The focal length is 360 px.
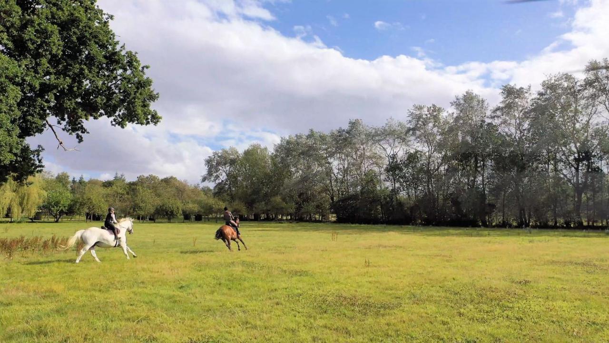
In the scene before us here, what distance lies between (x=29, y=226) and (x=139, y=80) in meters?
41.7

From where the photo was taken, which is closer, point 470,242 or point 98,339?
point 98,339

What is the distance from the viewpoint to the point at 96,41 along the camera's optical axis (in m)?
18.5

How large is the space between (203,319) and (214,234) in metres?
29.1

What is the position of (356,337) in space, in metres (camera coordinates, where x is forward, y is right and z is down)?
(6.44, 0.92, 2.93)

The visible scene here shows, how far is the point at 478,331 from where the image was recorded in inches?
262

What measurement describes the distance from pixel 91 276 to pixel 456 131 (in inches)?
1995

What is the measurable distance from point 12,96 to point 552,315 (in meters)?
19.1

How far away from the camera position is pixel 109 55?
761 inches

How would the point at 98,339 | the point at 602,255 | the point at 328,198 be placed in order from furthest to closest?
the point at 328,198 → the point at 602,255 → the point at 98,339

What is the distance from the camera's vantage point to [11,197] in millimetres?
53844

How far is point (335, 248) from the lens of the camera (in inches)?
837

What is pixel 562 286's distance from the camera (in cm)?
1034

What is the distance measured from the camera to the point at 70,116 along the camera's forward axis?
19547mm

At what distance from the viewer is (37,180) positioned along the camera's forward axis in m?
63.3

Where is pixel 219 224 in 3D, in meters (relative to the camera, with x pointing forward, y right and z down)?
(66.56, -15.62, 9.71)

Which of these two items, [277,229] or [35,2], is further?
[277,229]

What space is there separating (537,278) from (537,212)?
40316mm

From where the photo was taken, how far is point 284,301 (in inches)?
348

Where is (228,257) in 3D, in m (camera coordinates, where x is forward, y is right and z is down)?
(17.05, -3.58, 4.00)

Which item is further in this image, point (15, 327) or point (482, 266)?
point (482, 266)

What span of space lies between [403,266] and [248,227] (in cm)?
3866

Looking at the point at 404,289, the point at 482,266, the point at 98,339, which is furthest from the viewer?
the point at 482,266
